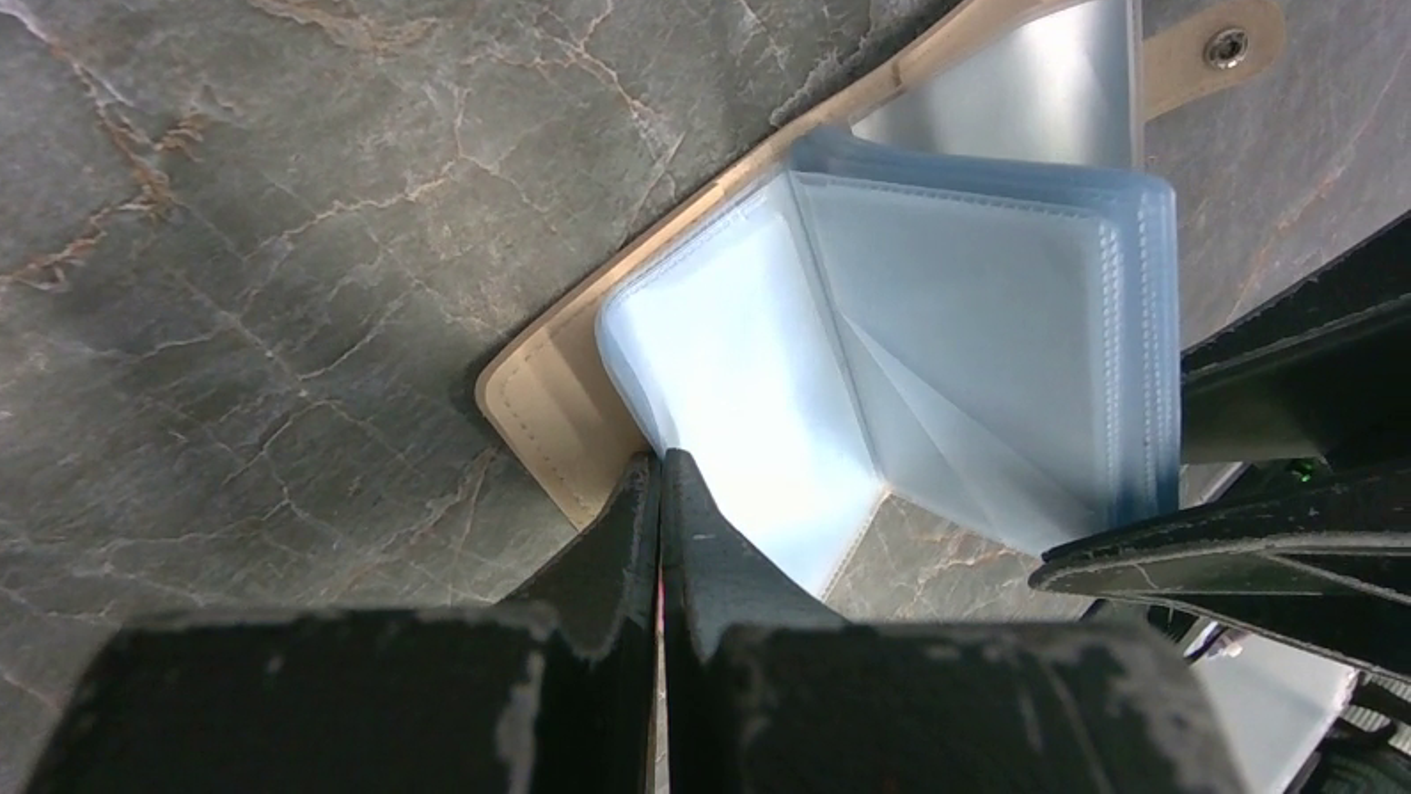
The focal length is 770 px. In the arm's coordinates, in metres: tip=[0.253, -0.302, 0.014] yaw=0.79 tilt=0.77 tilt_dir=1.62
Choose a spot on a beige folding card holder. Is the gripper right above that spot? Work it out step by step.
Beige folding card holder: at (545, 395)
Spot straight below the gripper: (645, 455)
Offset right in the picture ~ -0.021 m
Offset up in the picture ~ 0.018 m
Picture right, in the arm's axes = (cos(yaw), sin(yaw)) = (cos(0.79), sin(0.79)) = (0.704, 0.710)
Picture up, in the arm's axes = (-sin(yaw), cos(yaw)) = (-0.710, 0.704)
Move = offset right * picture right + offset up * picture up = -0.021 * (0.704, 0.710) + 0.018 * (-0.710, 0.704) = (-0.028, -0.002) m
Target = tip + move = (0.253, -0.302) + (-0.028, -0.002) = (0.225, -0.304) m
Length of the move = sqrt((-0.028)**2 + (-0.002)**2) = 0.028 m
Lined up (within 0.02 m)? 0.028 >= 0.02, so no
